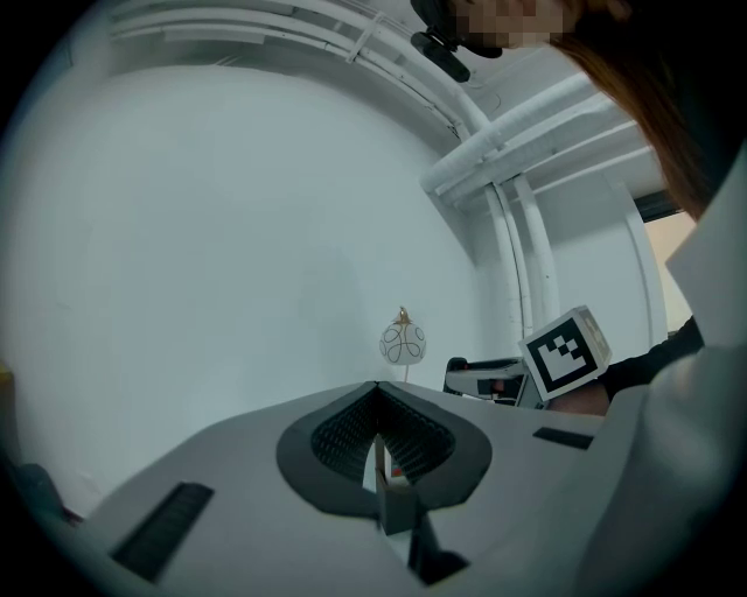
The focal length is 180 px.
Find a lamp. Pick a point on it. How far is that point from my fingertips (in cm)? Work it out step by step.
Where the fingertips would meet: pixel (387, 378), depth ≈ 11.0 cm
Lamp: pixel (403, 342), depth ≈ 43.4 cm
Forward = object depth - fingertip depth = 43.4 - 11.0 = 32.4 cm
Right of the fingertips ≈ 6.4 cm
Down from the fingertips ≈ 6.0 cm
Straight-line distance = √(forward² + right² + down²) = √(32.4² + 6.4² + 6.0²) = 33.6 cm
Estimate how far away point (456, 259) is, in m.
1.058
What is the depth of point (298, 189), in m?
0.576
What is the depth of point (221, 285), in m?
0.413
